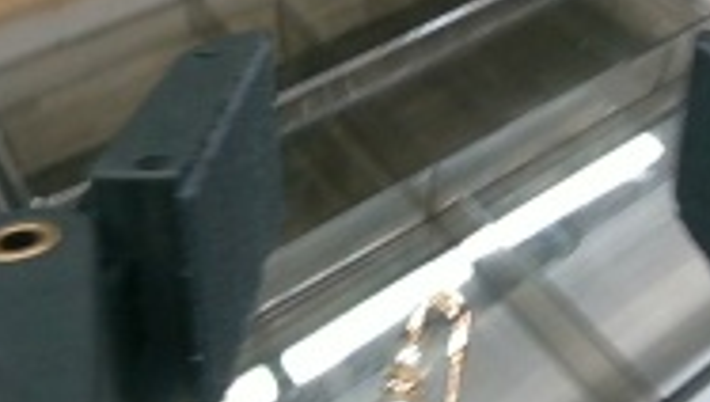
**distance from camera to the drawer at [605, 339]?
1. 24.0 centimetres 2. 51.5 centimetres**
1

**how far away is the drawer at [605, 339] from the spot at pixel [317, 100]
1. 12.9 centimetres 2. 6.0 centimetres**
1

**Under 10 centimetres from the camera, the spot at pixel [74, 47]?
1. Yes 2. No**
2

